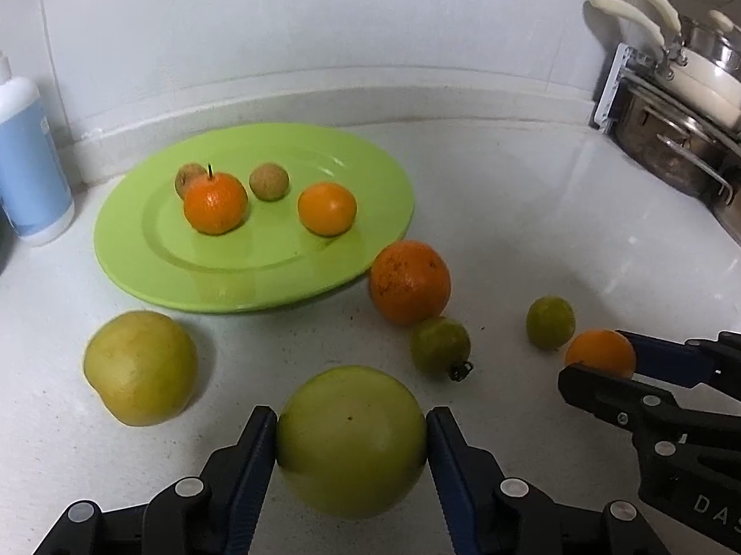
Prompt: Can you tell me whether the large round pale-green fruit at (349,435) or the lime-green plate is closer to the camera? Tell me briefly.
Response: The large round pale-green fruit, I think.

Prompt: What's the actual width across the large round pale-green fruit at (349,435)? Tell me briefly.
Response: Probably around 4.3 cm.

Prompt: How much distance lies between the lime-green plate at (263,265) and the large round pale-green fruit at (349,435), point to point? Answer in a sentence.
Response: It comes to 14.1 cm.

